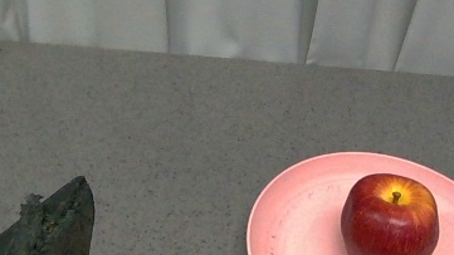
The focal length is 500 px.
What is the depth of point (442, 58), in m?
0.700
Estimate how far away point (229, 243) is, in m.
0.443
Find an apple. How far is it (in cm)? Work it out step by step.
Position in the image: (390, 214)
Edge pixels: (341, 227), (438, 227)
Size in pixels = 438 - 341 = 97 px
Actual size ~ 7.3 cm
Depth = focal length * actual size / size in pixels = 500 * 7.3 / 97 = 37.6 cm
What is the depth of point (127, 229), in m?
0.452
